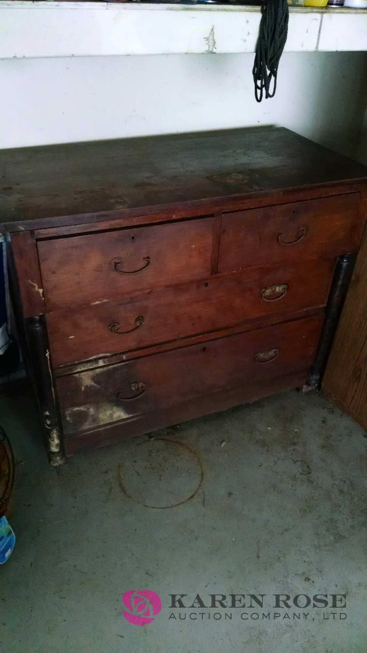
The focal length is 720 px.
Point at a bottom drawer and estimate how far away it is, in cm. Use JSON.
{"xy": [185, 374], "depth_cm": 244.1}
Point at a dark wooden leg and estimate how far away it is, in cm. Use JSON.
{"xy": [45, 388], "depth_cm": 219.1}
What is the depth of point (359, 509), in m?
2.38
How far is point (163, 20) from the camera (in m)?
2.07
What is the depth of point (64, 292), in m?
2.04
